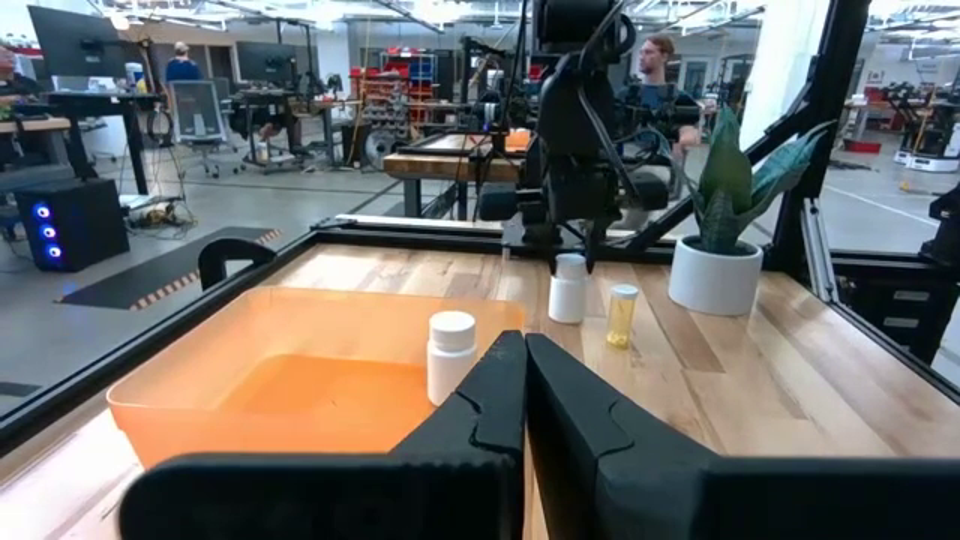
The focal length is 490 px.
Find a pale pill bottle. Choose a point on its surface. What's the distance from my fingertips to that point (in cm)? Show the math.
Where the fingertips would meet: at (528, 359), depth ≈ 11.0 cm
Pale pill bottle: at (624, 293), depth ≈ 48.8 cm
Forward = object depth - fingertip depth = 48.8 - 11.0 = 37.8 cm
Right of the fingertips ≈ 13.1 cm
Down from the fingertips ≈ 0.0 cm
Distance = √(forward² + right² + down²) = √(37.8² + 13.1² + 0.0²) = 40.0 cm
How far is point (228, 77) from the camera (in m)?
4.74
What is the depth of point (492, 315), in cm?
43.9
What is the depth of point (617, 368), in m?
0.47
